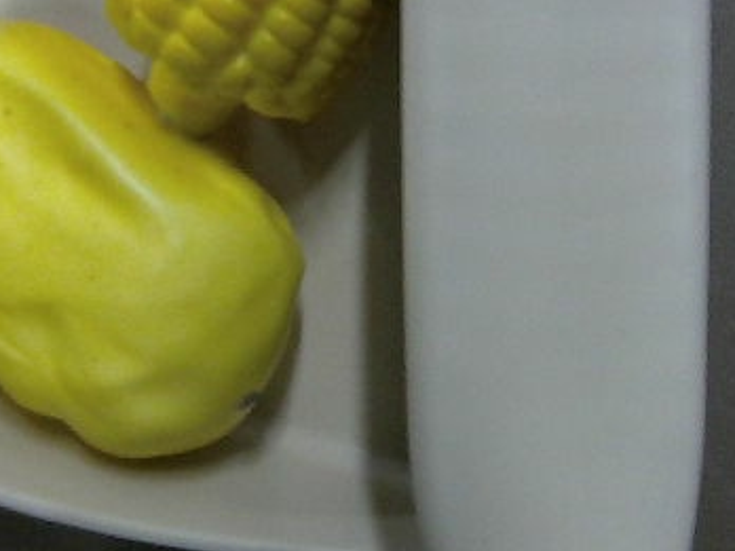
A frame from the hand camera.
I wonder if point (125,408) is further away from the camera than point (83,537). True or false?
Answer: False
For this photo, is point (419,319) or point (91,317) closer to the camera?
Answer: Point (419,319)
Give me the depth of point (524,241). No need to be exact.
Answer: About 12 cm
